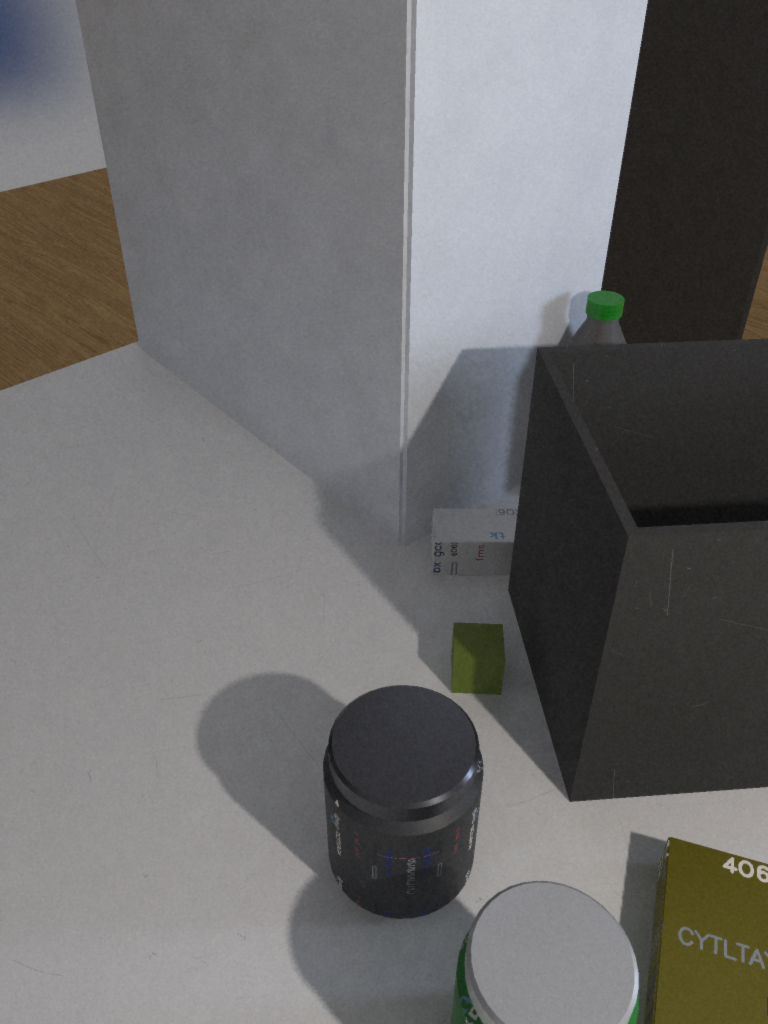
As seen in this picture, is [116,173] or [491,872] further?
[116,173]

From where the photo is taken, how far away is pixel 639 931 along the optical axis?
49.7cm

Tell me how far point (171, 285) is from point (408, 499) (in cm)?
37.8

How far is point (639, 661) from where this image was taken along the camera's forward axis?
0.48m

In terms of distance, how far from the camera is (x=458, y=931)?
496 mm

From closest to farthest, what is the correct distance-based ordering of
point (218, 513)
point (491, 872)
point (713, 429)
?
point (491, 872) < point (713, 429) < point (218, 513)

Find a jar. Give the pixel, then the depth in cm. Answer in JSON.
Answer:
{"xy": [402, 800], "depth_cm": 43.9}

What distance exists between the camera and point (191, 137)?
30.12 inches

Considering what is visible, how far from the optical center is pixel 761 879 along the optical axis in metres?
0.49

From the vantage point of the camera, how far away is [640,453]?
0.64 metres

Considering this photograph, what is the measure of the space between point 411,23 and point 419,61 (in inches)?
0.82

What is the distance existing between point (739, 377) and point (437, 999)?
1.433 feet

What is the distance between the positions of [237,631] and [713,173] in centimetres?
212.1

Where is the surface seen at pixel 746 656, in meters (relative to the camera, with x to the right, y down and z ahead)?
(0.203, 0.081, 0.491)

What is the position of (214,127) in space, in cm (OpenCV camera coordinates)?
(-14.1, -32.0, 72.9)

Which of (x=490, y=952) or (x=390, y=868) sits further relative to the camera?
(x=390, y=868)

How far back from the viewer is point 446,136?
1.882ft

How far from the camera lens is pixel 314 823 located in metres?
0.55
